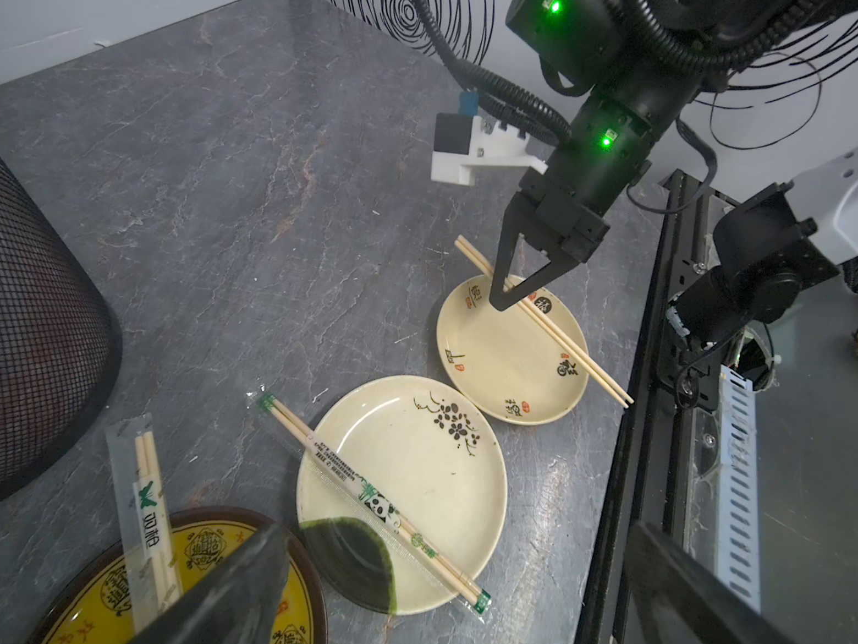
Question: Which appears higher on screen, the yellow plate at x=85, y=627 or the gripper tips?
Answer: The gripper tips

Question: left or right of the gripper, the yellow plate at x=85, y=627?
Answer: Left

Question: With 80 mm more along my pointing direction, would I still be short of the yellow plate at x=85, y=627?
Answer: No

